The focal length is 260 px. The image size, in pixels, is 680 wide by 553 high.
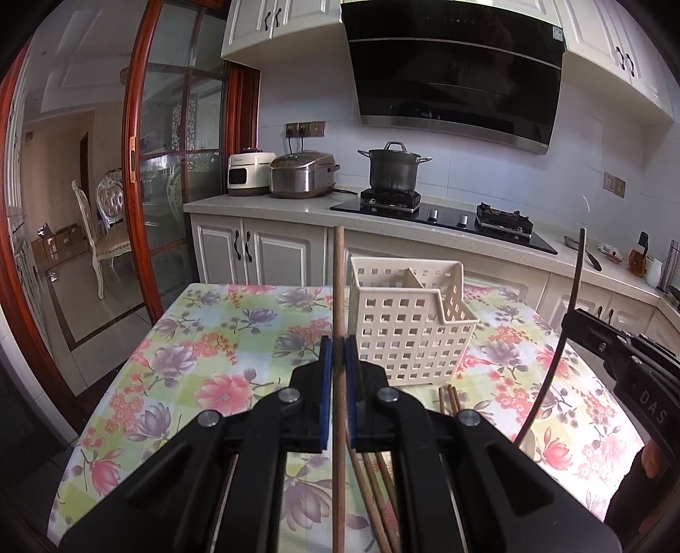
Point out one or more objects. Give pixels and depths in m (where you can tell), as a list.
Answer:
- counter (276,209): 0.901 m
- brown wooden chopstick (339,281)
- lidded pot (393,168): 0.888 m
- glass sliding door (170,170)
- table (204,340): 0.372 m
- cream perforated utensil basket (408,323): 0.264 m

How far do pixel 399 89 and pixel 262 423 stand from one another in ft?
4.014

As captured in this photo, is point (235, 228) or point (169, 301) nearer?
point (235, 228)

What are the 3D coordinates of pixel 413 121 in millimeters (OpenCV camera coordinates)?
(339, -716, 997)

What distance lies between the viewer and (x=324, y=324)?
0.437 metres

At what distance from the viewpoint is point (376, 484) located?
19.1 centimetres

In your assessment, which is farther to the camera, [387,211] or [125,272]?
[125,272]

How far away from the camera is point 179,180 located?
1179 mm

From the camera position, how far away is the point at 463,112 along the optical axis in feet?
2.814

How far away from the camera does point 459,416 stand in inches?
2.49

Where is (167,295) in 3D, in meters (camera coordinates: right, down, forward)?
(-0.986, 0.086, 1.275)

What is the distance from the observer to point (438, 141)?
1.069 m

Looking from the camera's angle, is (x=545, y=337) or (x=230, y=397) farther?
(x=545, y=337)

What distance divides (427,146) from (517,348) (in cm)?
106.0

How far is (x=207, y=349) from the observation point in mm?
355

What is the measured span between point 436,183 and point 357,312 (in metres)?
1.129

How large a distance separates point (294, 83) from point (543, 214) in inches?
60.38

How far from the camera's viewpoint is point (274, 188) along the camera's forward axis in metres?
1.095
